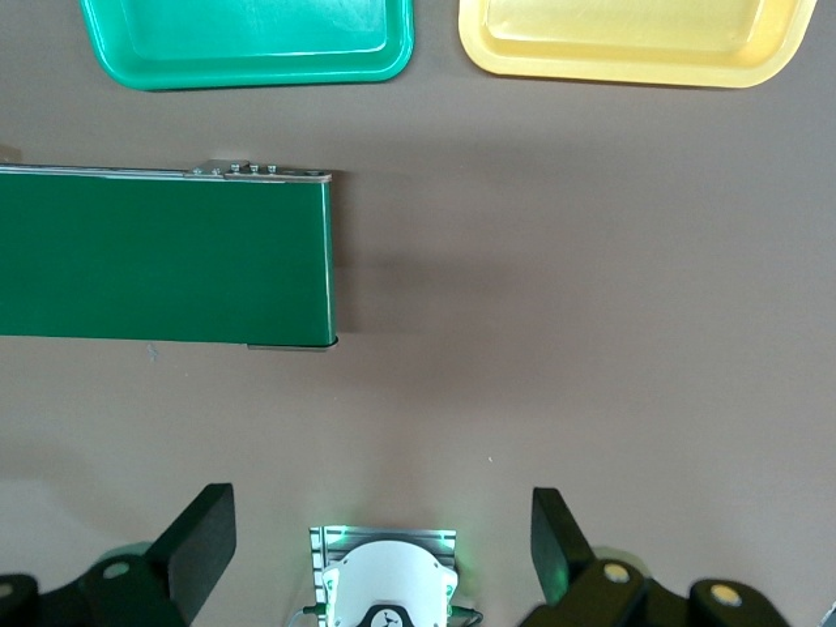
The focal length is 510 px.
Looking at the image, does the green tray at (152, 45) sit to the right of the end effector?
no
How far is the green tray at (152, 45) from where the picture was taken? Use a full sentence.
Judging by eye, the green tray at (152, 45) is 41.4 cm from the camera.
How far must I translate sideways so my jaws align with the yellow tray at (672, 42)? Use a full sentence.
The side offset from the fingertips to the yellow tray at (672, 42) works out to 21.9 cm right.
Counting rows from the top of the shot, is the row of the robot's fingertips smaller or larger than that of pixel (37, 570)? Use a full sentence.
The row number is smaller for the robot's fingertips.
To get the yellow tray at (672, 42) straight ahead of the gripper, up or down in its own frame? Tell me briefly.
It's up.
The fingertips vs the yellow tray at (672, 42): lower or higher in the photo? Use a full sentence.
The fingertips are lower in the photo.
